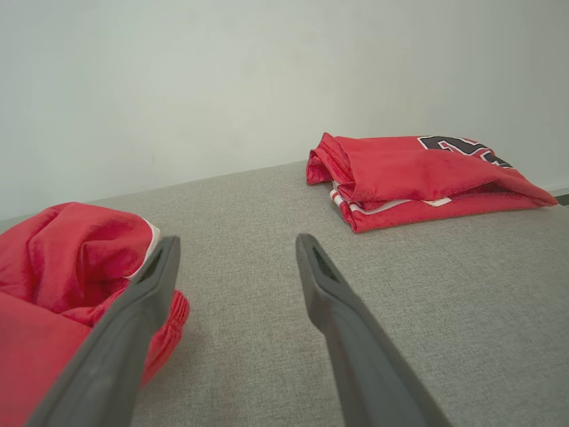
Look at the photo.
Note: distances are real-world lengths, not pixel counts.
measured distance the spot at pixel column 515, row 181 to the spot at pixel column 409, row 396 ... 31.4 centimetres
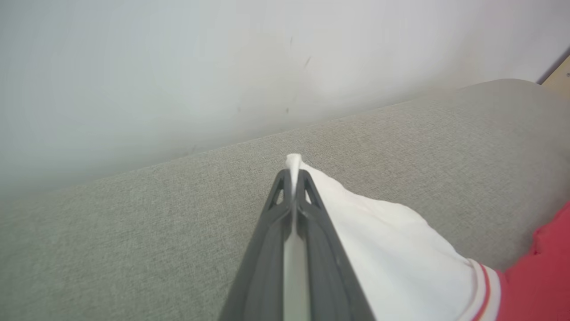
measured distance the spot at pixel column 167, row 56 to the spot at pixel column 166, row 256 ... 24.2 centimetres
